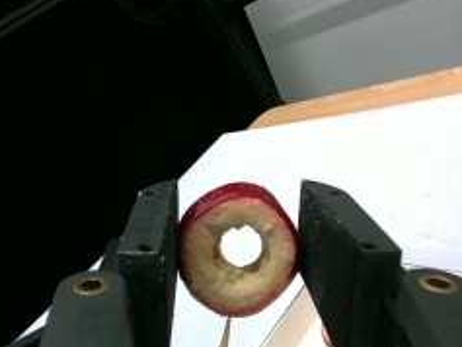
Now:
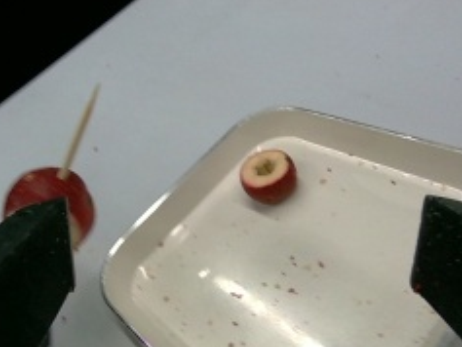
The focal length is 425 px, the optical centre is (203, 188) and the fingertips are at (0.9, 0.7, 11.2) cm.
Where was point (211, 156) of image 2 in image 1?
[290, 314]
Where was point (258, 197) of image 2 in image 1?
out of view
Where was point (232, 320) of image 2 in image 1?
out of view
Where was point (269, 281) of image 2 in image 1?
out of view
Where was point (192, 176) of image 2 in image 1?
[275, 336]
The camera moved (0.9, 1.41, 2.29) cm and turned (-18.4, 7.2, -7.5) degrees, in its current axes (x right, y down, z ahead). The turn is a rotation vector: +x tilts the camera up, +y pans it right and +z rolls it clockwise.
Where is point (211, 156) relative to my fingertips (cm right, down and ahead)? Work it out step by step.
Same point in image 1: (290, 314)
Lens distortion: small
Without the rotation = (290, 314) rotated by (18.4, -7.2, 7.5) degrees = (225, 180)
Disparity in y = 180 - 156 = 24 px
Pixels from centre = 180 - 188 = -8 px
Depth = (focal length × move down - pixels from centre × move ahead) / disparity = (425 × 1.41 - (-8) × 2.29) / 24 = (599.25 - (-18.32)) / 24 = 617.57 / 24 = 25.7 cm
Right of the camera = (x - centre x) × depth / focal length = (211 - 203) × 25.7 / 425 = 0.5 cm
Down from the camera = (y - centre y) × depth / focal length = (156 - 188) × 25.7 / 425 = -1.9 cm
From the fingertips = (right, down, depth) - fingertips = (0.5, -1.9, 25.7) - (0.9, 0.7, 11.2) = (-0.4, -2.6, 14.5) cm
Between the fingers? no
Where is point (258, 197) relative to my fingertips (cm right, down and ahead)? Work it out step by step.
Same point in image 1: out of view, so can't triangulate
Depth by eye ≈ 21.8 cm
Right of the camera = (x - centre x) × depth / focal length = (258 - 203) × 21.8 / 425 = 2.8 cm
Down from the camera = (y - centre y) × depth / focal length = (197 - 188) × 21.8 / 425 = 0.5 cm
From the fingertips = (right, down, depth) - fingertips = (2.8, 0.5, 21.8) - (0.9, 0.7, 11.2) = (1.9, -0.2, 10.6) cm
Between the fingers? no
